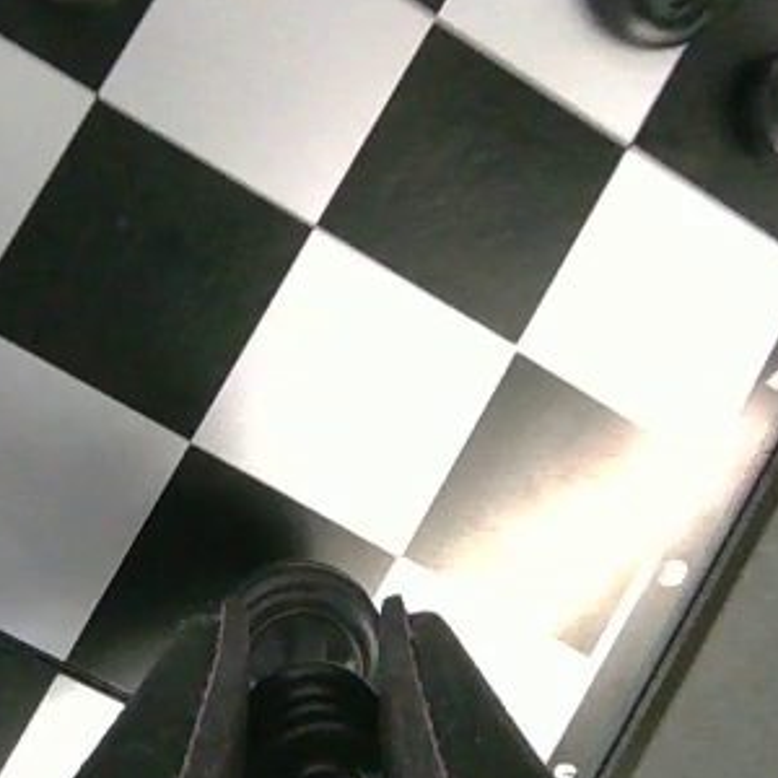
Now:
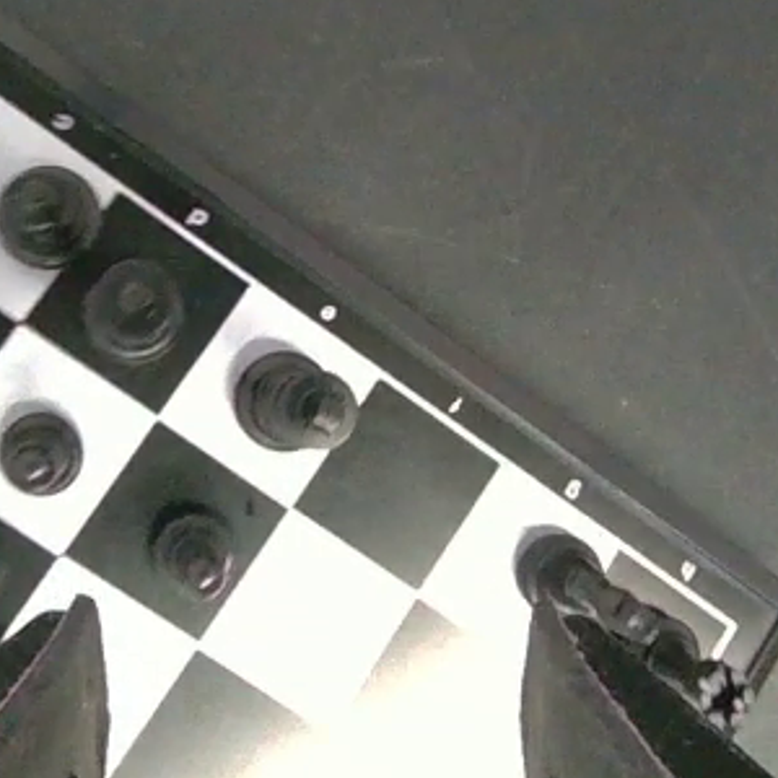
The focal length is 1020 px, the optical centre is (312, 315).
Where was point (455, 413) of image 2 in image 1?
out of view
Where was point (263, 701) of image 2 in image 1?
[208, 190]
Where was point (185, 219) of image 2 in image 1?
out of view
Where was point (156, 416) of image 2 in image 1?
out of view
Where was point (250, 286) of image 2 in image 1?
out of view
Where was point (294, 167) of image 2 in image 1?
out of view
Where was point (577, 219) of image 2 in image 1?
out of view
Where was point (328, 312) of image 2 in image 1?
out of view
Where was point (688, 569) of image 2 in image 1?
out of view
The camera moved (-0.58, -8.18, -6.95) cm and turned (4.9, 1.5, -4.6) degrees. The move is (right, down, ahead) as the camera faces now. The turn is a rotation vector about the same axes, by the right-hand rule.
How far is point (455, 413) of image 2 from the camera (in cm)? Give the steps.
Match in image 1: out of view, so can't triangulate
Depth ≈ 20.7 cm
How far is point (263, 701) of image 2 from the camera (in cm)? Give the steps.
Match in image 1: (208, 190)
Lens distortion: small
Without the rotation = (208, 190) rotated by (-4.9, -1.5, 4.6) degrees = (189, 269)
Parallax in y = 269 - 701 = -432 px
Pixels from centre = 269 - 315 = -46 px
Depth = (focal length × move down - pixels from centre × move ahead) / parallax = (1020 × (-8.18) - (-46) × (-6.95)) / (-432) = (-8343.6 - 319.7) / (-432) = -8663.3 / (-432) = 20.1 cm
